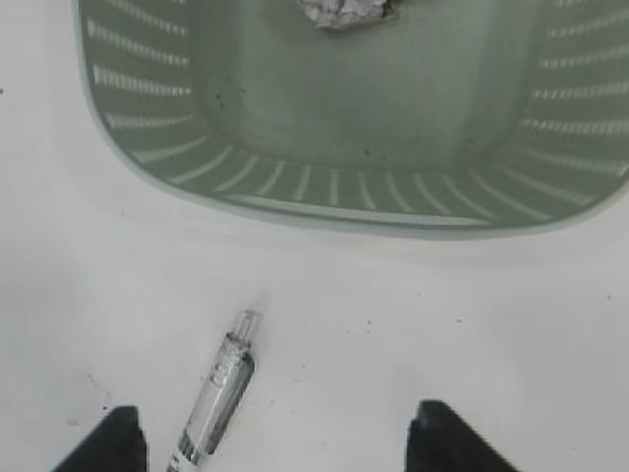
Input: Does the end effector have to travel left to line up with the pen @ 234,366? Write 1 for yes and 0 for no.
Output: 1
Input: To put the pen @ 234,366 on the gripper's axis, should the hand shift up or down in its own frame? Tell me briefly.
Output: Move down.
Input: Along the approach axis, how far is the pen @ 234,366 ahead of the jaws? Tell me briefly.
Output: Roughly 5.5 inches ahead of the tips.
